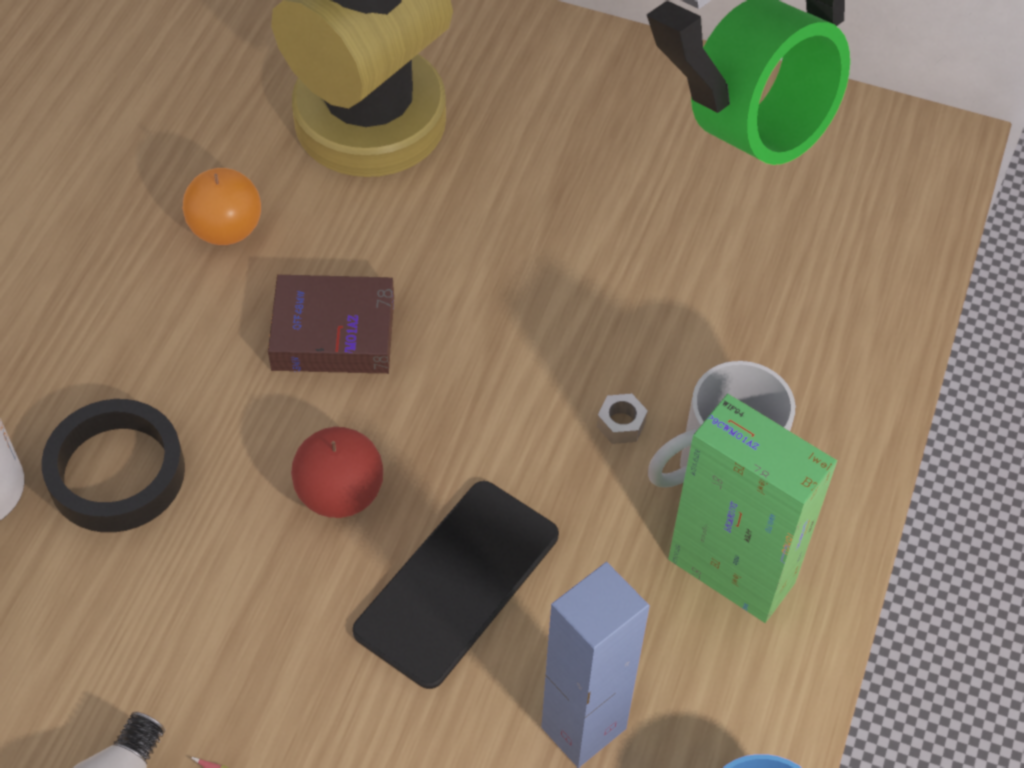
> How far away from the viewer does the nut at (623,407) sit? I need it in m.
about 1.26 m
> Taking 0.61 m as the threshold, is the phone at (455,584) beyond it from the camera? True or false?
true
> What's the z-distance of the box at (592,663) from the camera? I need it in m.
about 0.98 m
